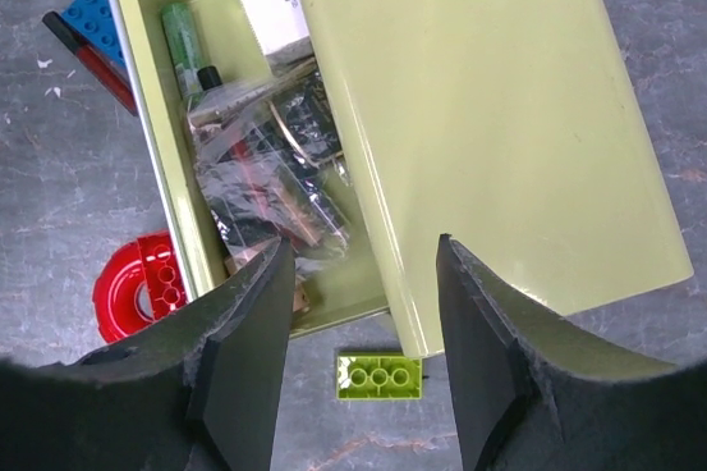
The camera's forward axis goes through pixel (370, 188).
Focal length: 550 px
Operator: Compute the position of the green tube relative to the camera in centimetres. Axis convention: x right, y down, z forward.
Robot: (-11.8, -8.4, 35.5)
